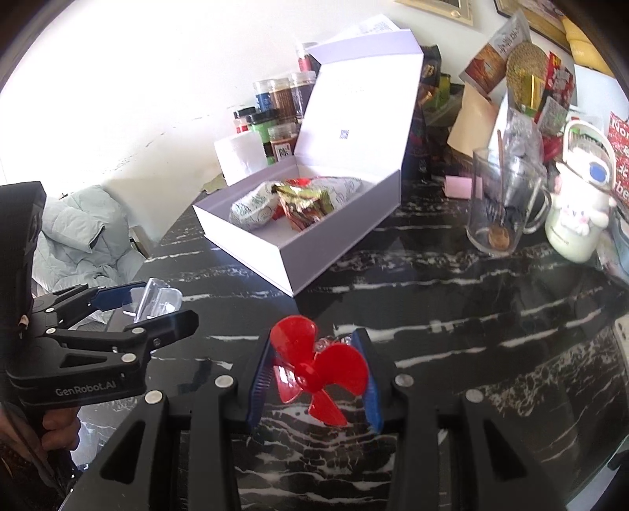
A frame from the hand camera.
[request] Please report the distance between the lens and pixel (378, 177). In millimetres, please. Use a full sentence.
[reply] The depth of pixel (378, 177) is 338 millimetres.
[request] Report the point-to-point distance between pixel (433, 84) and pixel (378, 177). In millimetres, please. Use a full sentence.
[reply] A string stretched from pixel (433, 84) to pixel (378, 177) would measure 209 millimetres.
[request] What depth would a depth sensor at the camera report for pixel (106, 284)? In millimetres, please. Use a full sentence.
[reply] Pixel (106, 284) lies at roughly 570 millimetres from the camera.
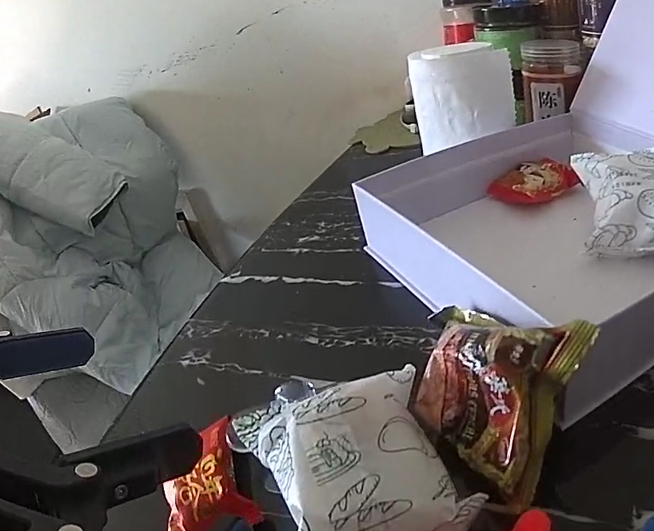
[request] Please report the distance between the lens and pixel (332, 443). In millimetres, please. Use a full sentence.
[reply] The depth of pixel (332, 443) is 185 millimetres.
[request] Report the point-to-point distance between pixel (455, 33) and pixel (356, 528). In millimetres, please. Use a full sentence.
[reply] A string stretched from pixel (455, 33) to pixel (356, 528) would measure 565 millimetres.
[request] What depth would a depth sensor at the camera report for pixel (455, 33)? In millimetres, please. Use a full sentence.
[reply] Pixel (455, 33) lies at roughly 549 millimetres from the camera.
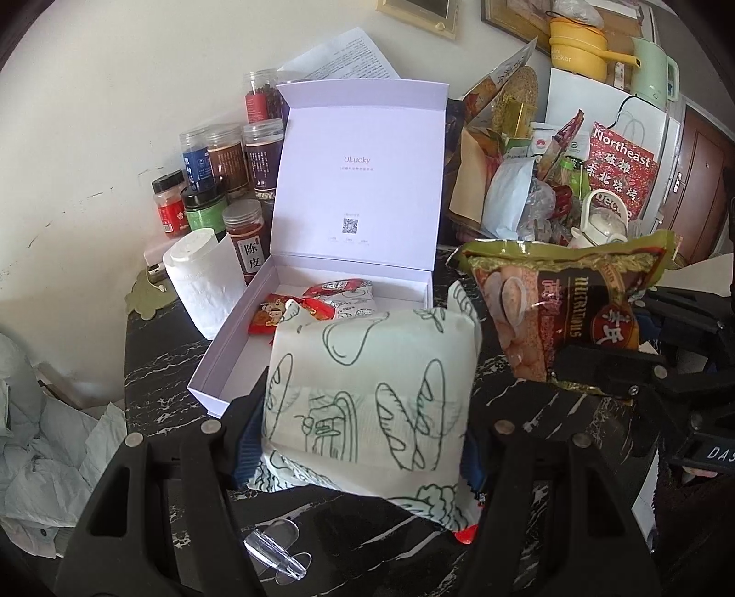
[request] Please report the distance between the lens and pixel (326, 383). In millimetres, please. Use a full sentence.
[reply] The depth of pixel (326, 383) is 81 millimetres.
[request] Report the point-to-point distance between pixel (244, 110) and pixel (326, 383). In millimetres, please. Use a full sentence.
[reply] A string stretched from pixel (244, 110) to pixel (326, 383) would measure 520 millimetres.
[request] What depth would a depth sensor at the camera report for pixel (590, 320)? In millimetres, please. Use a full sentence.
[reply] Pixel (590, 320) lies at roughly 81 millimetres from the camera.
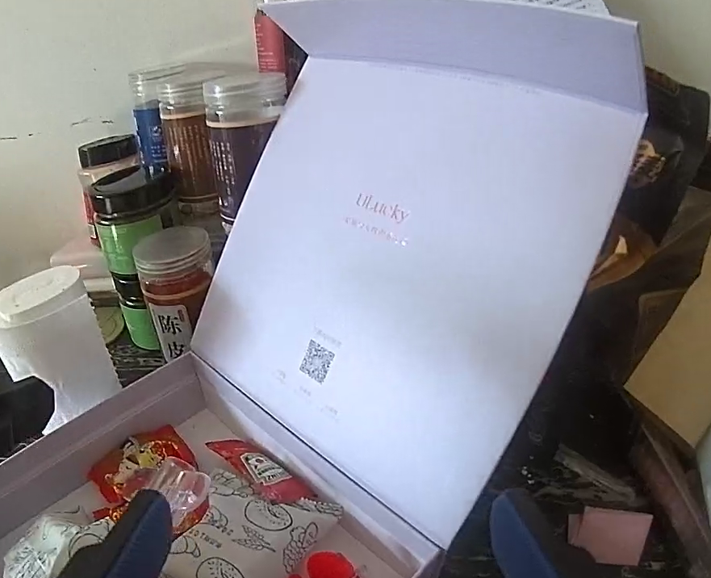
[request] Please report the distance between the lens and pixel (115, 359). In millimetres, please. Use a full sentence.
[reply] The depth of pixel (115, 359) is 424 millimetres.
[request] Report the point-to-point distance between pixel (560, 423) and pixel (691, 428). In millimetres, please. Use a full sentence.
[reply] A string stretched from pixel (560, 423) to pixel (691, 428) would measure 101 millimetres.
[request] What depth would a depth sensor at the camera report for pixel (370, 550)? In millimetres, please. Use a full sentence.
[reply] Pixel (370, 550) lies at roughly 264 millimetres from the camera.
